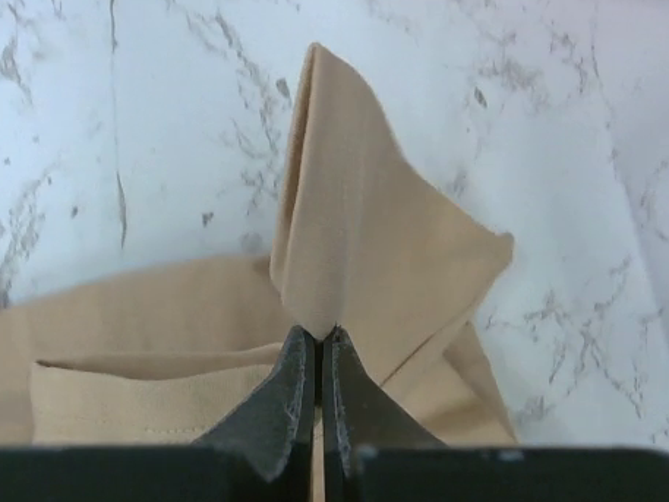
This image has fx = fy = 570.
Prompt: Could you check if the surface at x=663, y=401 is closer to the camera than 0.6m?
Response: Yes

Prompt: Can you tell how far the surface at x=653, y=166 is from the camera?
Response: I'd say 0.361m.

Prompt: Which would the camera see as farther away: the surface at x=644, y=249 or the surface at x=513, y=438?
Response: Looks like the surface at x=644, y=249.

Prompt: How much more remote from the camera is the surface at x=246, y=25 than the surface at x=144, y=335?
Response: The surface at x=246, y=25 is 0.078m farther back.

